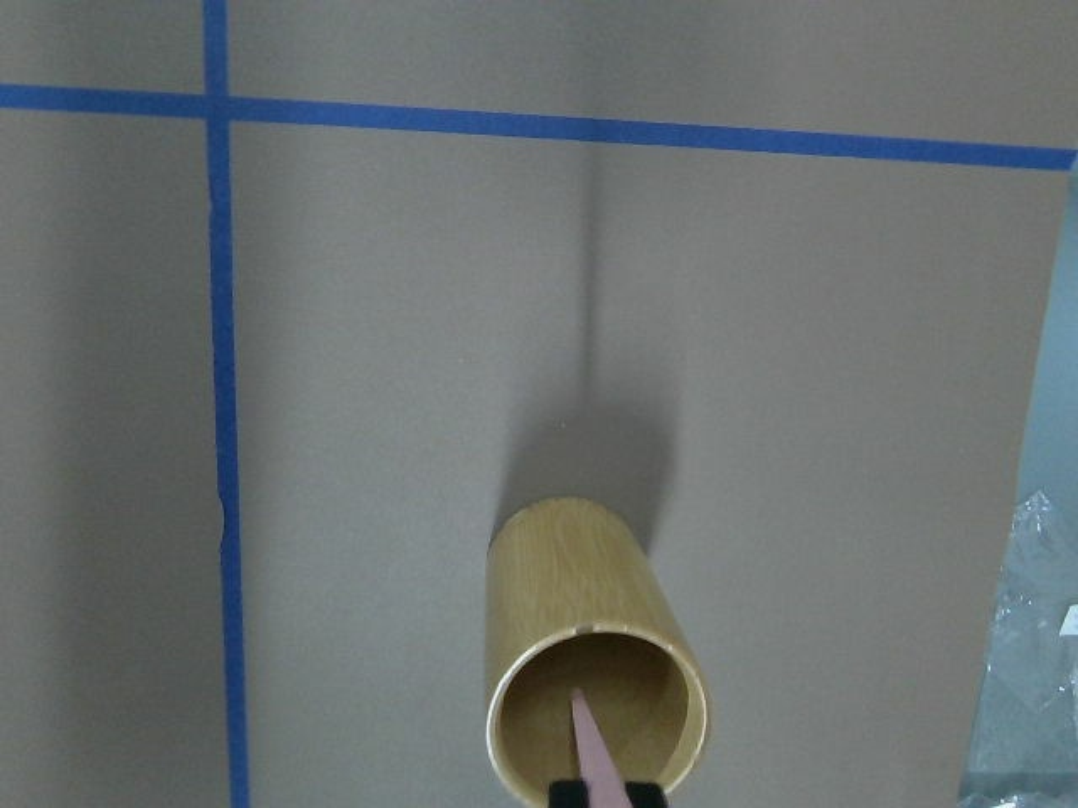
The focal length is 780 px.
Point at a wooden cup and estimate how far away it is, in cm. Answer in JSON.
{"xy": [578, 613], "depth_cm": 27.4}
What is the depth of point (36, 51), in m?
0.336
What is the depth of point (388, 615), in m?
0.399
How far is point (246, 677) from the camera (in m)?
0.401
